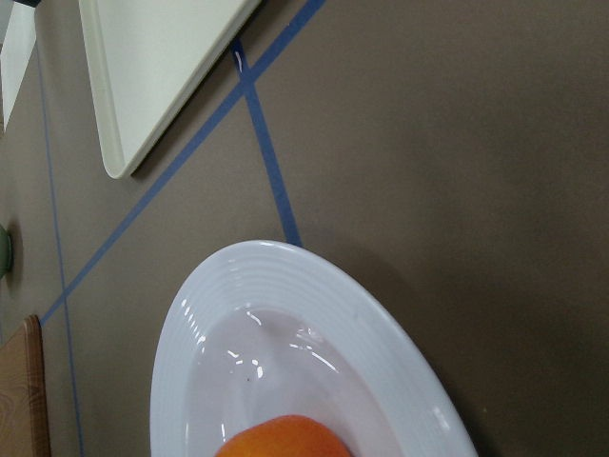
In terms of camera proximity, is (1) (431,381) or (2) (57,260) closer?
(1) (431,381)

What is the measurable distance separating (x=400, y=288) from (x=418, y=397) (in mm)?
53

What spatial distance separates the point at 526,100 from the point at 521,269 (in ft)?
0.19

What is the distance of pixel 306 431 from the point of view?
0.19 m

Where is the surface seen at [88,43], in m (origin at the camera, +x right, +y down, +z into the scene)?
(-0.218, -0.185, 0.441)

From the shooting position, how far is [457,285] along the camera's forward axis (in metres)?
0.17

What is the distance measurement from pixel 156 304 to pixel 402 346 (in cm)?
25.6

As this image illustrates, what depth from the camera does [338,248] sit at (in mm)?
211

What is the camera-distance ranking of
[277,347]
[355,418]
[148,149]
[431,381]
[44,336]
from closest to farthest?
[431,381], [355,418], [277,347], [148,149], [44,336]

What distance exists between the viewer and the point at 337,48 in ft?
0.70

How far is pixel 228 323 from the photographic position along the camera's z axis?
0.739 feet

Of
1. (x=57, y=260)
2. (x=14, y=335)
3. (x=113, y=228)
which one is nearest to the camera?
(x=113, y=228)

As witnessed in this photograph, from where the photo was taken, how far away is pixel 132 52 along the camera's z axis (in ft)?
1.25

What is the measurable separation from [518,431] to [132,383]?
12.91 inches

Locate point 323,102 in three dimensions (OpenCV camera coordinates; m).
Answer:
(0.009, -0.062, 0.220)

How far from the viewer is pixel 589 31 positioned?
0.448ft

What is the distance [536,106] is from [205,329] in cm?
18.5

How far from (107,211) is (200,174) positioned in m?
0.18

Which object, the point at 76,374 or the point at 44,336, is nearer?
the point at 76,374

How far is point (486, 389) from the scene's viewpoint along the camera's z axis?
0.16 m

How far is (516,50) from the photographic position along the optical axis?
0.15 meters

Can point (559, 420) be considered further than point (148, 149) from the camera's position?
No

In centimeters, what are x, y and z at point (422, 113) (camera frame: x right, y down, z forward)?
(4.8, -4.6, 17.9)
